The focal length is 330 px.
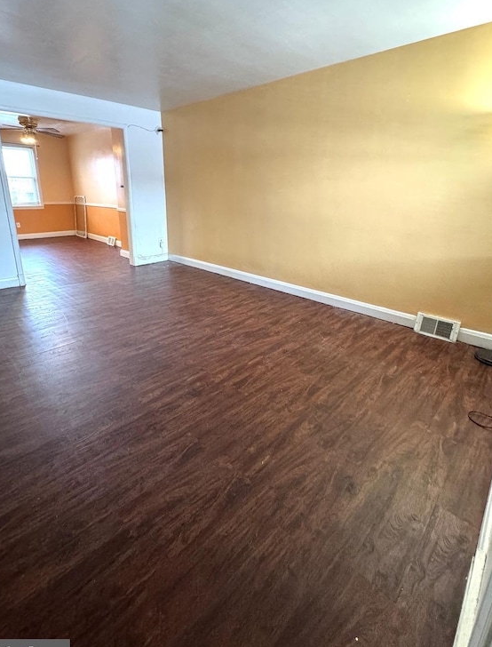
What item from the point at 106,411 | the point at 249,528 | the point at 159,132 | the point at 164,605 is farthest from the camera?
the point at 159,132

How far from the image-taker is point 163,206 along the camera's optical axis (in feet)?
18.9

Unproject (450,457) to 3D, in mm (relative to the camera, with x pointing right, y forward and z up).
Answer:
(1056, 1809, -686)

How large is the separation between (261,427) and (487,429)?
1.30 m

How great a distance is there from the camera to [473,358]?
2.80m

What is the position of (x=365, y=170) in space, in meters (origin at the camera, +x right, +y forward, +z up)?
(1.18, 3.28, 1.54)

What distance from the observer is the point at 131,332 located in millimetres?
3122

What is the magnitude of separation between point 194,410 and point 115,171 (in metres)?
6.07

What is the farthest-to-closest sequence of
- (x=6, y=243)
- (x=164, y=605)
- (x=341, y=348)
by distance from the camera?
(x=6, y=243) → (x=341, y=348) → (x=164, y=605)

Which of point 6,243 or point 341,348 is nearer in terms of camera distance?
point 341,348

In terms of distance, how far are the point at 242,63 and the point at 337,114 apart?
3.58 ft

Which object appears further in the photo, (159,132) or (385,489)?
(159,132)

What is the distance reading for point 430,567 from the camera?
4.26 ft

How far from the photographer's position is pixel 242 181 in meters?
4.41

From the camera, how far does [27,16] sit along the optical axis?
7.47 ft

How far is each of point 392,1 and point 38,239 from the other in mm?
8625

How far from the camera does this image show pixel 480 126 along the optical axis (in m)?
2.63

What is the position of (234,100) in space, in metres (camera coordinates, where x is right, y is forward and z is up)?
(-0.16, 4.18, 2.92)

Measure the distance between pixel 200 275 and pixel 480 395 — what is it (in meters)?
3.78

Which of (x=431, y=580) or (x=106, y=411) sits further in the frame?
(x=106, y=411)

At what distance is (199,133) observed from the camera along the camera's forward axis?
476 cm

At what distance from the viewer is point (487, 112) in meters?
2.58

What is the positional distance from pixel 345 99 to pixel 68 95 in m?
3.63
